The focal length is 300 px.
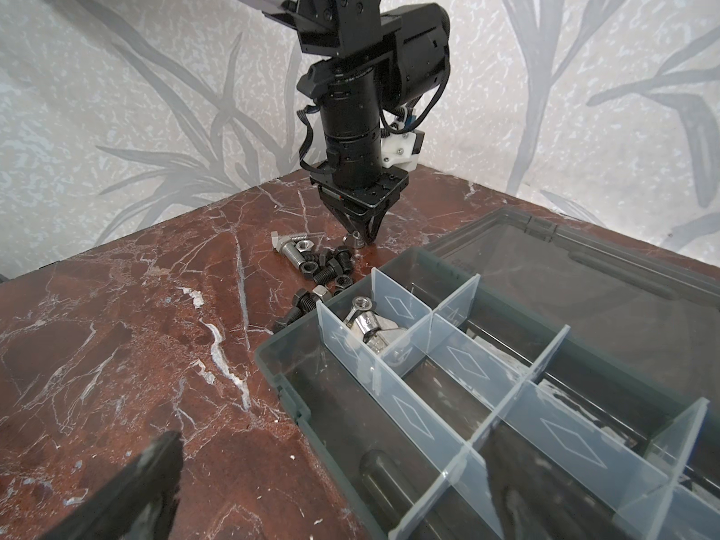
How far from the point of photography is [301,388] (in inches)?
10.33

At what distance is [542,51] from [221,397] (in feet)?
1.83

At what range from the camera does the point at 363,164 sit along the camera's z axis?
30.6cm

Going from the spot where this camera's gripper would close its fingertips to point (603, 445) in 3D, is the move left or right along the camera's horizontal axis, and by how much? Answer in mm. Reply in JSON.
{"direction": "right", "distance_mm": 149}

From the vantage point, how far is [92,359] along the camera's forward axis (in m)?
0.28

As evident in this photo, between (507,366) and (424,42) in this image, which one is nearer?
(507,366)

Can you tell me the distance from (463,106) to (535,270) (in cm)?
31.6

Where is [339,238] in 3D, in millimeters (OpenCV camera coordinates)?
(-33, -42, 434)

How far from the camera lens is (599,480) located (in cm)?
20.3

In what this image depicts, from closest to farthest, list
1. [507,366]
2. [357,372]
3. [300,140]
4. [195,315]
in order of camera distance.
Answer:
1. [507,366]
2. [357,372]
3. [195,315]
4. [300,140]

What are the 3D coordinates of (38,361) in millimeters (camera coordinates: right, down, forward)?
(-335, 89, 282)

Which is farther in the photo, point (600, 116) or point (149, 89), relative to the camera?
point (149, 89)

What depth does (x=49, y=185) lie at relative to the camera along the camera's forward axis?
42.7cm

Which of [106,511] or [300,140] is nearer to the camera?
[106,511]

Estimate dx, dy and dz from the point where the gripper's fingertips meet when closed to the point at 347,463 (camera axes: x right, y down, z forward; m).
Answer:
(0.000, 0.080, 0.127)

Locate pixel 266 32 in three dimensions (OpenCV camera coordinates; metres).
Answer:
(-0.175, -0.409, 0.546)

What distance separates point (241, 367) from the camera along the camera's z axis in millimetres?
279

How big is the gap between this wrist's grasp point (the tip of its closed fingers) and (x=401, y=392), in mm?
125

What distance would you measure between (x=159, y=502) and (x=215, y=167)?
0.61 m

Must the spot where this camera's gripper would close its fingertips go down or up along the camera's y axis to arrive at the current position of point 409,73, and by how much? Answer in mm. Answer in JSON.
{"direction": "up", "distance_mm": 215}

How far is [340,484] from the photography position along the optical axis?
17.1 centimetres

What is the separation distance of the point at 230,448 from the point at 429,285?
23.7 centimetres

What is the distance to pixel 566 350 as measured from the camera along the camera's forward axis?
0.26 metres

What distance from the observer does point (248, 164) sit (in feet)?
2.06

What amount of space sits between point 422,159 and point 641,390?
1.705ft

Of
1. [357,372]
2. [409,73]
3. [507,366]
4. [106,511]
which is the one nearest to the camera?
[106,511]

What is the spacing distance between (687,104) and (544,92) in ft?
0.47
